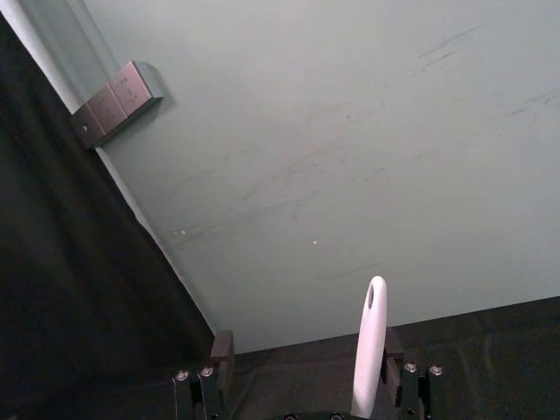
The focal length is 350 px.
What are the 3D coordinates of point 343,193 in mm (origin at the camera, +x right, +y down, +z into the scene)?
(131, -34, 733)

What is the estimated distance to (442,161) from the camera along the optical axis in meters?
0.643

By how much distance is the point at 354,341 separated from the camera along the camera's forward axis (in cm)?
44.0

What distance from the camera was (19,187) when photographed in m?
0.824

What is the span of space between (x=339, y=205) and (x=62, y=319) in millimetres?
707

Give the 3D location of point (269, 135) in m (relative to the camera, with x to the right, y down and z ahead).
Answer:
(-0.022, -0.157, 0.748)

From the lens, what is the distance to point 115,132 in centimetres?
87.7

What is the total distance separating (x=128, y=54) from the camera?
2.632 ft

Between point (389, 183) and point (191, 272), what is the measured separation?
585 mm

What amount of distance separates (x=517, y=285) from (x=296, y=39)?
63.0cm

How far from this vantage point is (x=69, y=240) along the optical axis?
2.855 feet

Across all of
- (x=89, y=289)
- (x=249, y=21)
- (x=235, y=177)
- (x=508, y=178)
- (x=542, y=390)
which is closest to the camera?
(x=542, y=390)

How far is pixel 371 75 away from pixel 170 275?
0.692 m

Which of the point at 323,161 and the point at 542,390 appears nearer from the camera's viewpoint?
the point at 542,390

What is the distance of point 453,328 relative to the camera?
0.379 metres

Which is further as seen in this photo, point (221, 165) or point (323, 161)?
point (221, 165)

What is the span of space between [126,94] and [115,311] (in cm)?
54.2

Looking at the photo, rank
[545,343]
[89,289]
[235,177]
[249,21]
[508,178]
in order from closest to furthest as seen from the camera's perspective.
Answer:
[545,343] → [508,178] → [249,21] → [235,177] → [89,289]

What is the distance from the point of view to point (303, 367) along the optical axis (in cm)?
44.2

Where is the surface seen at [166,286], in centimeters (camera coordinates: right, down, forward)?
(-30.2, 20.5, 94.1)

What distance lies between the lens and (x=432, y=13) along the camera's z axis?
22.51 inches

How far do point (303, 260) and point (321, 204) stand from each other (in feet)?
0.492
